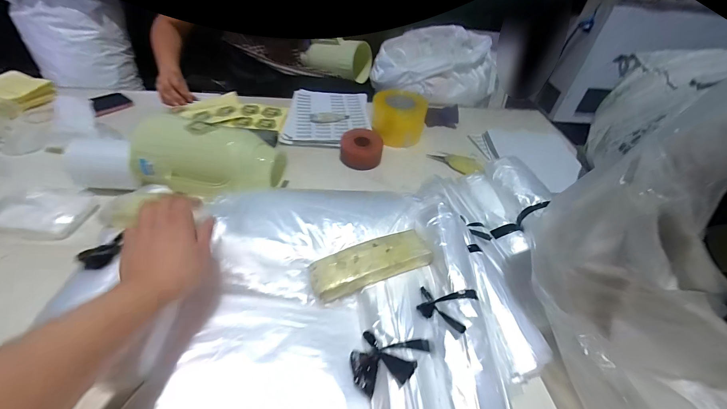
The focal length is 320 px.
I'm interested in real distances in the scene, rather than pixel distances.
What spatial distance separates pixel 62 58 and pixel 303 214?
1.913 meters

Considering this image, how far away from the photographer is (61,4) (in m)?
1.550

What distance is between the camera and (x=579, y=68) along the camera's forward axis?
193.1 cm

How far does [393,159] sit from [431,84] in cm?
39.5

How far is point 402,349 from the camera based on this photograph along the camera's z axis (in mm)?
377

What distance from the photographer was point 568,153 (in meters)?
0.910

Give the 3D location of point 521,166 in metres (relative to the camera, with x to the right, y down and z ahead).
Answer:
(0.310, -0.075, 0.625)

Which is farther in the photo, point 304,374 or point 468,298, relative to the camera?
point 468,298

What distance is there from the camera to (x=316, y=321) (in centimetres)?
42.7

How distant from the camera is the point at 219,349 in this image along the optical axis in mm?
389

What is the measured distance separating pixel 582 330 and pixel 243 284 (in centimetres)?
42.1

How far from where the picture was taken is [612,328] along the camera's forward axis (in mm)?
377

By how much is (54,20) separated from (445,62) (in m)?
1.864

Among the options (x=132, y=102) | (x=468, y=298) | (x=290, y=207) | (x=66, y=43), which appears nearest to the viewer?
(x=468, y=298)

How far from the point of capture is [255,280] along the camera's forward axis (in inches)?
16.95

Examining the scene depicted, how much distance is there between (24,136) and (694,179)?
113.2 cm

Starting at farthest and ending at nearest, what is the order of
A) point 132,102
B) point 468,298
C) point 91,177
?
point 132,102 > point 91,177 > point 468,298

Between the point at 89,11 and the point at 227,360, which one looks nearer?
the point at 227,360

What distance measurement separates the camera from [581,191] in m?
0.356

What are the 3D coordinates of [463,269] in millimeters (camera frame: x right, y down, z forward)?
(140, 91, 443)

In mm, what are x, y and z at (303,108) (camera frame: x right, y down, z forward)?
(-168, -271, 892)

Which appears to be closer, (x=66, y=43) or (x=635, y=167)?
(x=635, y=167)

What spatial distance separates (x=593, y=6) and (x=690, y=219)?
2.136m
